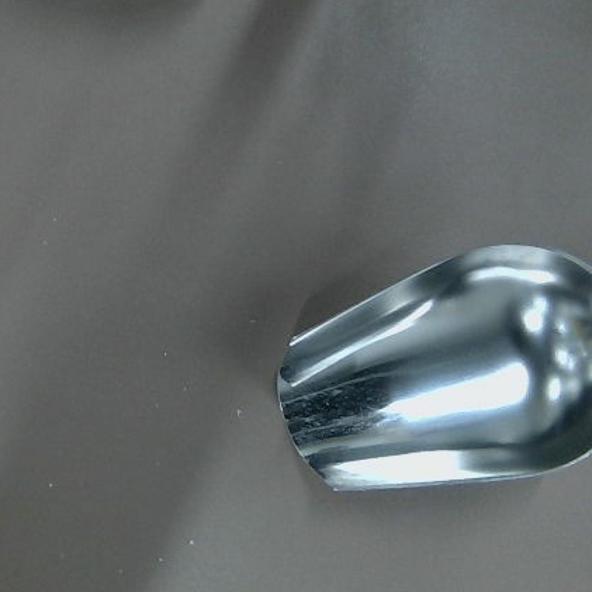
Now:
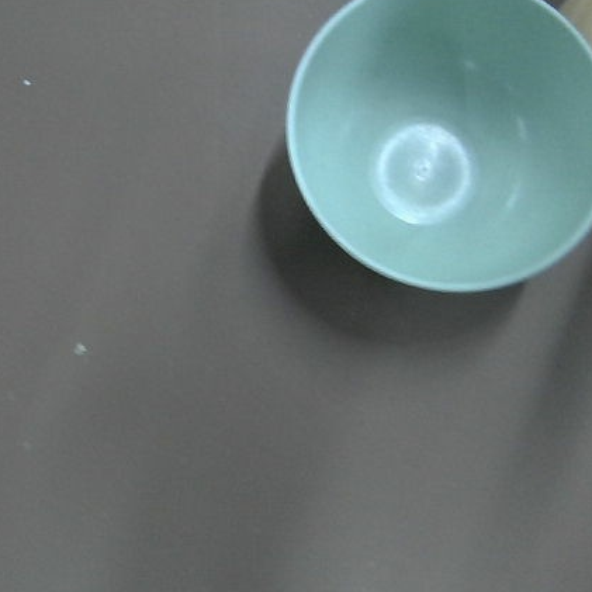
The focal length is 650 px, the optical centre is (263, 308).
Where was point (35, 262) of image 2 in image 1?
out of view
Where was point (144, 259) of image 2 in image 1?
out of view
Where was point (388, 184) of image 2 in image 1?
out of view
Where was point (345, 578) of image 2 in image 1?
[34, 240]
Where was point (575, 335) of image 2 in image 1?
[270, 13]
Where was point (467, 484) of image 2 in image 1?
[158, 152]
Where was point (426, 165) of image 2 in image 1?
out of view
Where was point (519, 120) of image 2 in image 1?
out of view
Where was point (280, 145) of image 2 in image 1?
out of view
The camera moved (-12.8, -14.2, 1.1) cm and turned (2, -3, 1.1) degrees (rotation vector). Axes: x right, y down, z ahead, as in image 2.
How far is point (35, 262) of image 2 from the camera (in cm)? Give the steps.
In image 1: out of view, so can't triangulate
Depth ≈ 32.1 cm
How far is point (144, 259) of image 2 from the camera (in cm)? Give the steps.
In image 1: out of view, so can't triangulate
Depth ≈ 31.8 cm
